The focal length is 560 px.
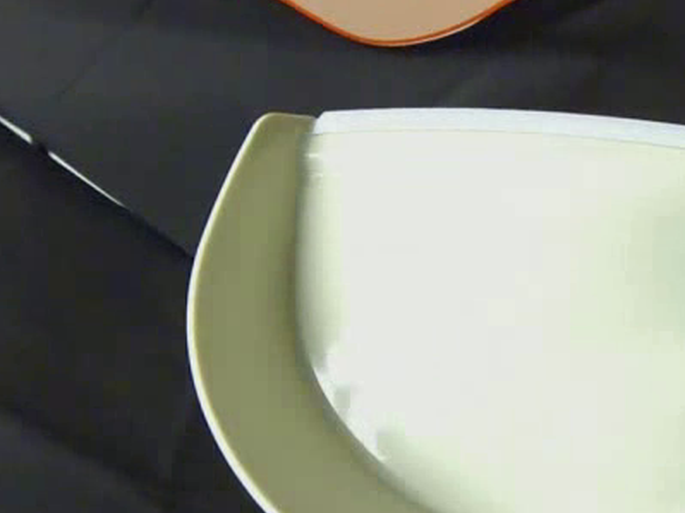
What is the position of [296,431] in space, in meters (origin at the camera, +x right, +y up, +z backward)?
(-0.013, -0.045, -0.124)

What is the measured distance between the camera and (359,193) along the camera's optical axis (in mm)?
147

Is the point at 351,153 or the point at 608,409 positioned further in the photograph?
the point at 351,153

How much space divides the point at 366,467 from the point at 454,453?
22 mm

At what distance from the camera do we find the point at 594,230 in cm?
12.2

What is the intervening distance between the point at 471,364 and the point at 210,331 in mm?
62

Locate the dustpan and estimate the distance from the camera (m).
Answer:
(572,359), 0.115 m

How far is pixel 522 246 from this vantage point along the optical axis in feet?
0.417

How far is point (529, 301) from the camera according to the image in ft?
0.403

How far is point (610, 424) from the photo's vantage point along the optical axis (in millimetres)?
108

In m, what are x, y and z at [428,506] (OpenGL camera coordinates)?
(0.016, -0.066, -0.117)

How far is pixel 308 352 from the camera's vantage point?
0.139 metres

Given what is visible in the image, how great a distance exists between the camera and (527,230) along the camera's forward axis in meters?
0.128

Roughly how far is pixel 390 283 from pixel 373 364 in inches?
0.89

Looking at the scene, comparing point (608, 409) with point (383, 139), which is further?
point (383, 139)

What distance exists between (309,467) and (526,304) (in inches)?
2.62

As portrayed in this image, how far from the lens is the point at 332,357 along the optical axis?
0.136 meters
